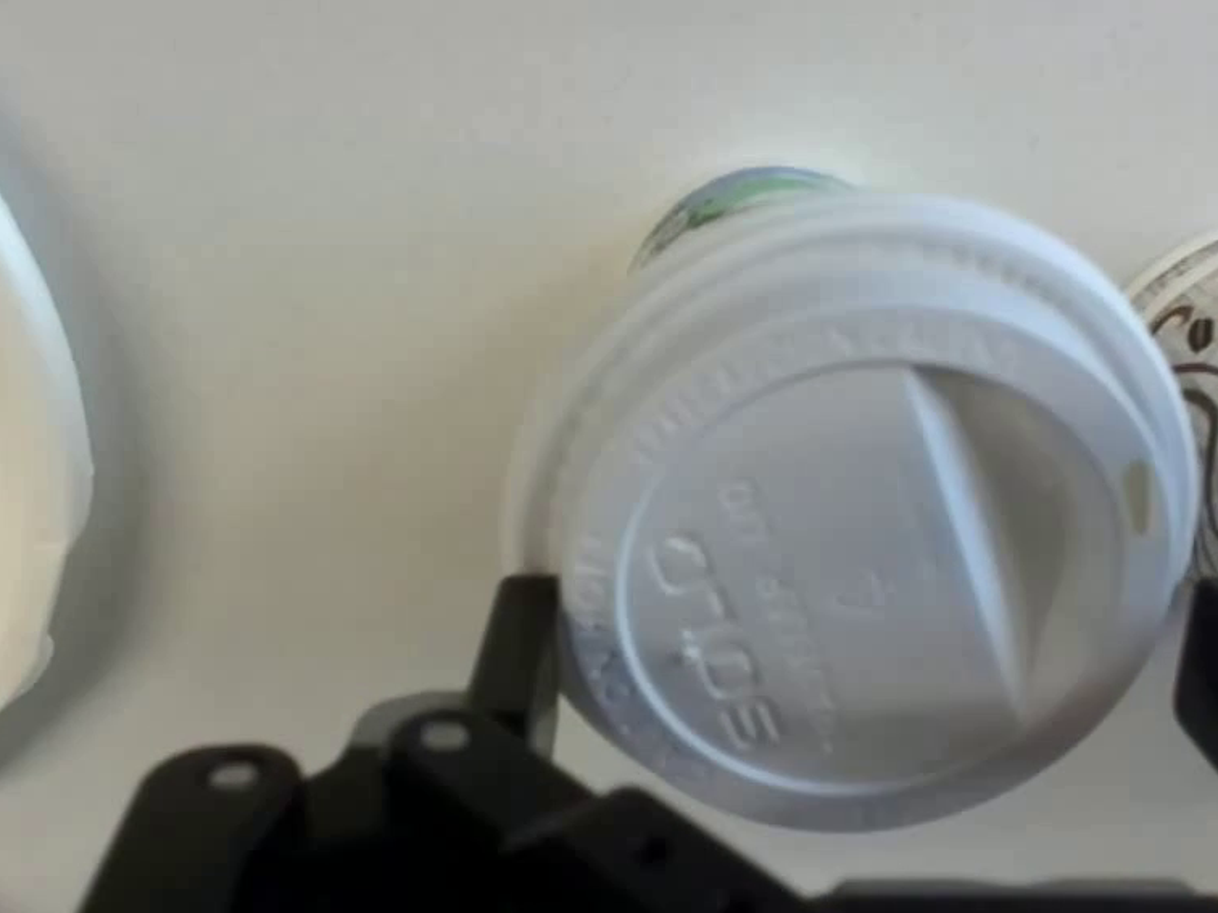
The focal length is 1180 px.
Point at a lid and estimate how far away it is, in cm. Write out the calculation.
Position in the image: (857, 470)
Opposite edges: (657, 771), (1063, 245)
Size in pixels = sqrt((1063 - 657)^2 + (771 - 245)^2) = 664 px
True size: about 8.5 cm
Depth = focal length * true size / size in pixels = 1180 * 8.5 / 664 = 15.1 cm
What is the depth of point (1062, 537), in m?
0.151
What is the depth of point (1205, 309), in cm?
23.7
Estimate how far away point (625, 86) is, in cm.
23.7
